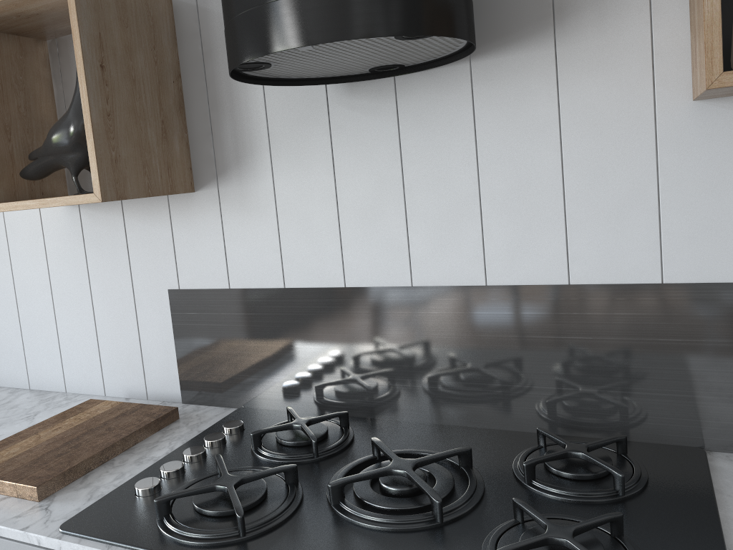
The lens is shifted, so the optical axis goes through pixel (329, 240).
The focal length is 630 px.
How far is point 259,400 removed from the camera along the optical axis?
4.97 feet

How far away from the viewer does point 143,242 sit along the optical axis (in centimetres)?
161

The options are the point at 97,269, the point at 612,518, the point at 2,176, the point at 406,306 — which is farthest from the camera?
the point at 97,269

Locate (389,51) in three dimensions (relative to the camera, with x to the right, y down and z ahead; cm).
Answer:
(10, -32, 105)

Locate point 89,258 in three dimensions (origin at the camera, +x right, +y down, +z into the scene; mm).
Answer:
(-646, 48, 1702)

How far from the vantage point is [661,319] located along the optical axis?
3.64ft

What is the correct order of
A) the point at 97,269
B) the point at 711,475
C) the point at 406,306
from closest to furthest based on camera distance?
the point at 711,475 < the point at 406,306 < the point at 97,269

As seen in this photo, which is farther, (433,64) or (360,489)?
(433,64)

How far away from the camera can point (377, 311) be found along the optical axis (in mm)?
1347

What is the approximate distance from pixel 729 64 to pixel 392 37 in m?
0.55

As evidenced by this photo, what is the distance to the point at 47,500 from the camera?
1.17 m

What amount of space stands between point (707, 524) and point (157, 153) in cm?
121

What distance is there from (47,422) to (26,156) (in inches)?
25.9

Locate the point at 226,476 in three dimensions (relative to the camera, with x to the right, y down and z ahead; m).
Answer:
(-0.18, 0.41, 1.09)

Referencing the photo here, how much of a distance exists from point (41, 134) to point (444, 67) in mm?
1054

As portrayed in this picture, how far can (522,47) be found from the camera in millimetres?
1151

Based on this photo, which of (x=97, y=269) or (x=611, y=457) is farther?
(x=97, y=269)

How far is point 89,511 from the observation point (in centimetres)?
110

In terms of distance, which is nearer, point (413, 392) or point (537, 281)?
point (537, 281)

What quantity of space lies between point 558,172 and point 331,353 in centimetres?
62

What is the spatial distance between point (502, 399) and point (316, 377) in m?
0.42

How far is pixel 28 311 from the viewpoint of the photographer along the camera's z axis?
1840mm

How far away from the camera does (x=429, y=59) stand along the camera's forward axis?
1179mm
